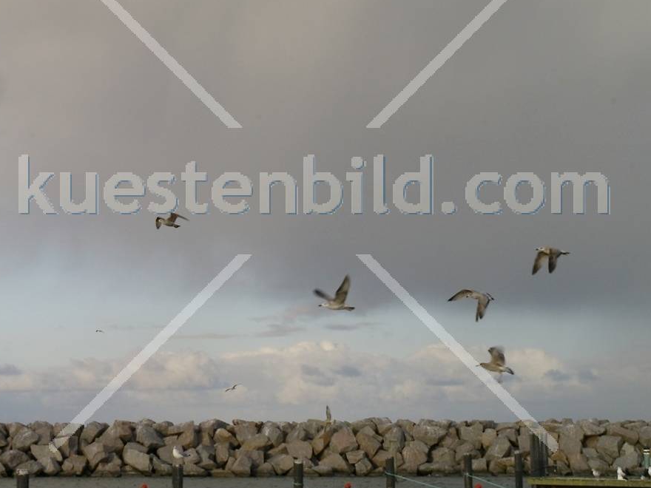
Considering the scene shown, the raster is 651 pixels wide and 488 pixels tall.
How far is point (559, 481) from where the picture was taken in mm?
42742

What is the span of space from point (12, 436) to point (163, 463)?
29.6ft

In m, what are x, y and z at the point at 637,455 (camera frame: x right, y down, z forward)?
(16.65, 11.32, 65.90)

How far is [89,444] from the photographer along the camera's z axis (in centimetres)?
7095

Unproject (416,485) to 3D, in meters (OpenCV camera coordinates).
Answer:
(5.09, 13.46, 68.69)

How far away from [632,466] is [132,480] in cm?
2970

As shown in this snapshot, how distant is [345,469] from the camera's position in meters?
69.9

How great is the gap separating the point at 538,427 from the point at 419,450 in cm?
757

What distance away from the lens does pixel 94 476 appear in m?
72.2

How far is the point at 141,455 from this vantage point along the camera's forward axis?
7087 centimetres

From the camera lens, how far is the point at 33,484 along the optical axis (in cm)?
7277

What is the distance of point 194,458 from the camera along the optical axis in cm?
7028

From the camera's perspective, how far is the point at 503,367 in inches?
1526

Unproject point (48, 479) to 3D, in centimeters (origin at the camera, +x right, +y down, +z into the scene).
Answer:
(-1708, 1452, 7572)

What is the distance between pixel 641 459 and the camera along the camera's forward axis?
65.0 metres

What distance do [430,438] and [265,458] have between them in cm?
962
